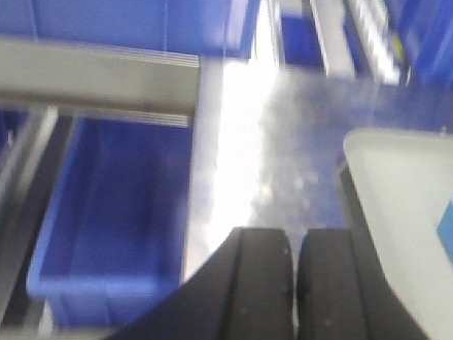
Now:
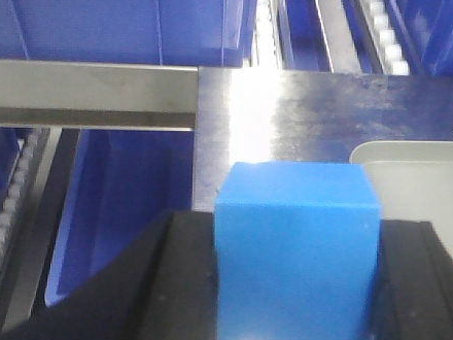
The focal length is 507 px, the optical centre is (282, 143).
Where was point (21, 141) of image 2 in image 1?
[10, 132]
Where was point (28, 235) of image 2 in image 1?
[10, 228]
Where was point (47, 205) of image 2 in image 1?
[32, 199]
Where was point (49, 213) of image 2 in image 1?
[33, 207]
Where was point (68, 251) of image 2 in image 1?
[52, 243]
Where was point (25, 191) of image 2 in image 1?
[10, 183]
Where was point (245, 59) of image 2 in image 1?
[245, 58]
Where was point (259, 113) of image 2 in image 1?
[258, 106]
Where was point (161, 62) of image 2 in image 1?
[164, 54]
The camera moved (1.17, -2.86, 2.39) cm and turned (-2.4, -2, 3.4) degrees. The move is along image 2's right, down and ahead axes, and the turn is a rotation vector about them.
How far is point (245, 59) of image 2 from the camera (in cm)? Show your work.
Match in image 1: (245, 58)
Lens distortion: small
Corrected for the turn = (245, 58) rotated by (2.4, 2, -3.4) degrees = (257, 38)
Disparity in y = 38 − 59 = -21 px
Pixels from centre = 38 − 143 = -105 px
Depth = (focal length × move down − pixels from centre × move ahead) / disparity = (507 × (-2.86) − (-105) × 2.39) / (-21) = (-1450.02 − (-250.95)) / (-21) = -1199.07 / (-21) = 57.1 cm
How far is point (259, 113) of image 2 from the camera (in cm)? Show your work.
Match in image 1: (258, 106)
Lens distortion: small
Corrected for the turn = (258, 106) rotated by (2.4, 2, -3.4) degrees = (273, 86)
Disparity in y = 86 − 113 = -27 px
Pixels from centre = 86 − 143 = -57 px
Depth = (focal length × move down − pixels from centre × move ahead) / disparity = (507 × (-2.86) − (-57) × 2.39) / (-27) = (-1450.02 − (-136.23)) / (-27) = -1313.79 / (-27) = 48.7 cm
